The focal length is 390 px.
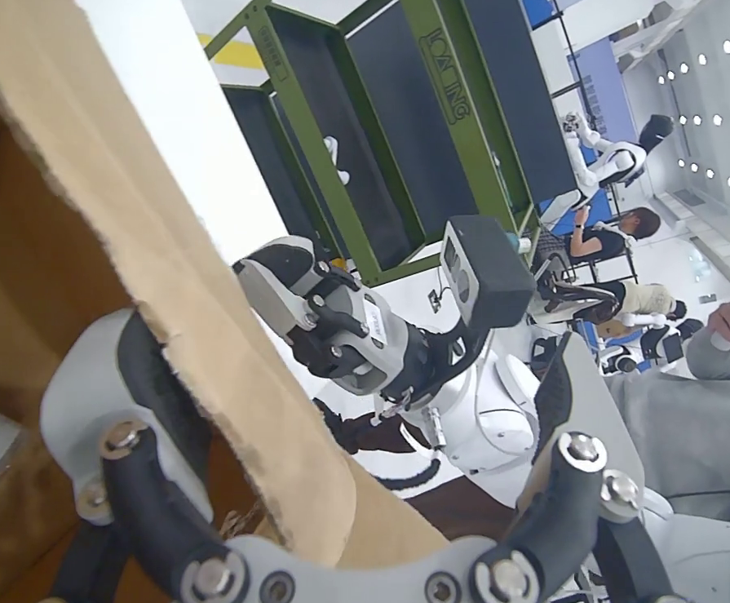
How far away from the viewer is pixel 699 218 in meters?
5.436

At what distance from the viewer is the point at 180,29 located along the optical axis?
1.391ft

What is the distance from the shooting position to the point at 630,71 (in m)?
5.236

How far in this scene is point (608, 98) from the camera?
189.51 inches

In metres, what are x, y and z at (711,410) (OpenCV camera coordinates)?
(0.570, 0.177, 0.608)

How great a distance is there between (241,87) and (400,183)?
569 mm

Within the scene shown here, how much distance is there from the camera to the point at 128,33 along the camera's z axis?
0.370m

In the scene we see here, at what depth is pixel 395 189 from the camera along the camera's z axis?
3.889 feet

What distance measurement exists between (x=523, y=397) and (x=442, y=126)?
1.018 metres

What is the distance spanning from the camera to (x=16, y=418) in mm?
228

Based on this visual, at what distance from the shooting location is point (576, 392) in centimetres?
9.6

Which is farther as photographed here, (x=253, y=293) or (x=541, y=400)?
(x=253, y=293)

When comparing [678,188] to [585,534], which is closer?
[585,534]

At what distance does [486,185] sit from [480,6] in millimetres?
710

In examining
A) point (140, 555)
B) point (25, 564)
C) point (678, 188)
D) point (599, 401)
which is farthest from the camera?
point (678, 188)

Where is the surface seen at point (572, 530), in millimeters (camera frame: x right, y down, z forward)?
(38, 41, 67)

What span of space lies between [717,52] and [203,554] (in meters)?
7.070

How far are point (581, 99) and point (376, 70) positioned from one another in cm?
473.0

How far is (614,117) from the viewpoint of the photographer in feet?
15.948

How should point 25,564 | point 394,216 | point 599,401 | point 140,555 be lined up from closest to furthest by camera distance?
point 140,555 → point 599,401 → point 25,564 → point 394,216

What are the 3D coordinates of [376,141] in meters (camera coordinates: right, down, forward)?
(0.033, -0.466, 1.151)

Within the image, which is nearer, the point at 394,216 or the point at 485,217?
the point at 485,217

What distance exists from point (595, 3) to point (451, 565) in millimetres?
6001
